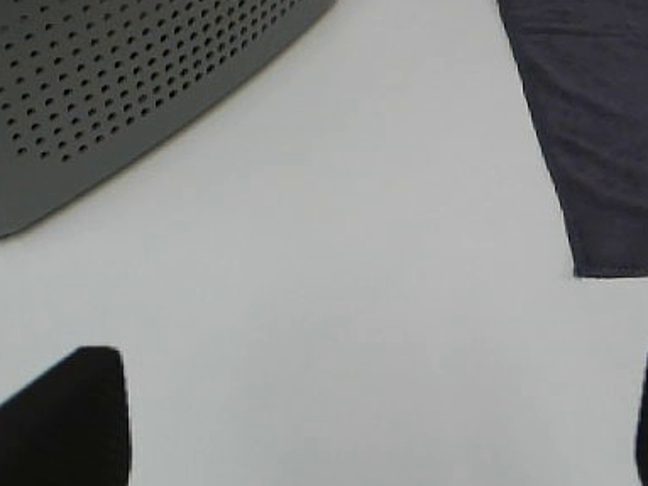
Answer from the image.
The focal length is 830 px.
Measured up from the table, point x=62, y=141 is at 2.0 in.
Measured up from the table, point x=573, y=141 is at 0.0 in.
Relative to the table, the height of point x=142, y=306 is 0.0 in.
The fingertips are 10.1 in off the table.
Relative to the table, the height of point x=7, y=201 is 1.3 in.
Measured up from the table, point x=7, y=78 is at 4.2 in.
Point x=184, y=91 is 1.3 in above the table.
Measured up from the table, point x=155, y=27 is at 3.5 in.
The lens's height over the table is 14.4 in.
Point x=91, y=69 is 3.4 in above the table.
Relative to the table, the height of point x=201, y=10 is 3.1 in.
